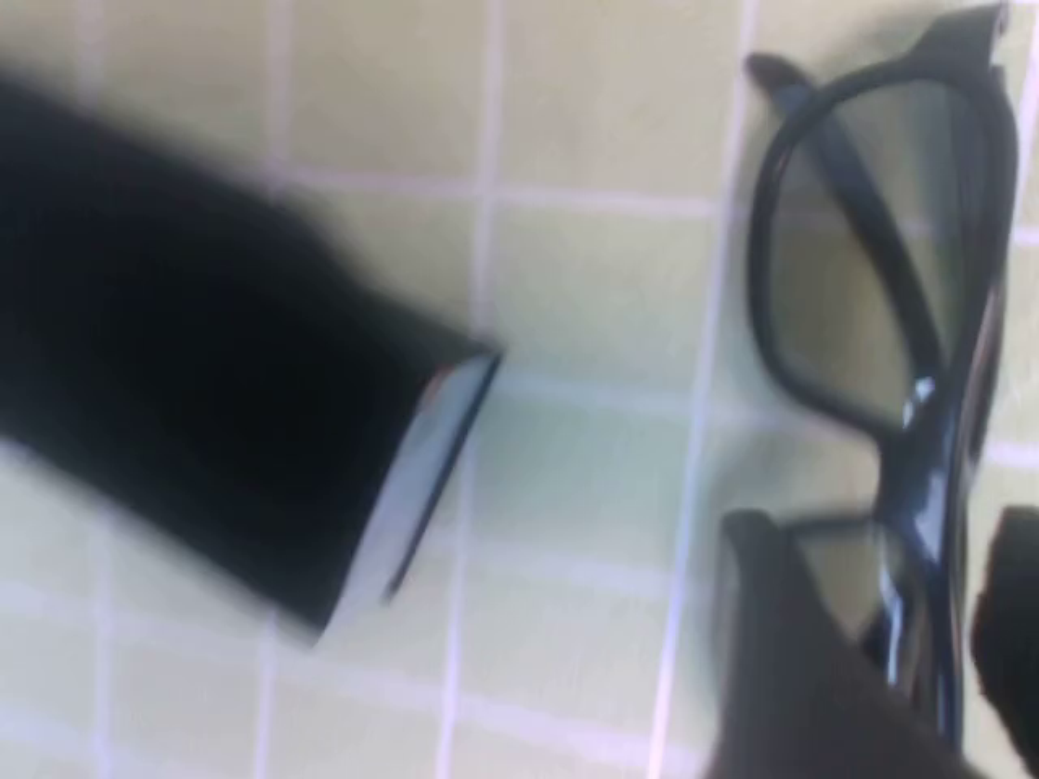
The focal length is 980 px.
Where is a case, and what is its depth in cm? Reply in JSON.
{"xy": [194, 375], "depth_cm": 19.8}
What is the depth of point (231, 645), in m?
0.247
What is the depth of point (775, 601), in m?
0.083
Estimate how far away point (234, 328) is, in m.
0.195
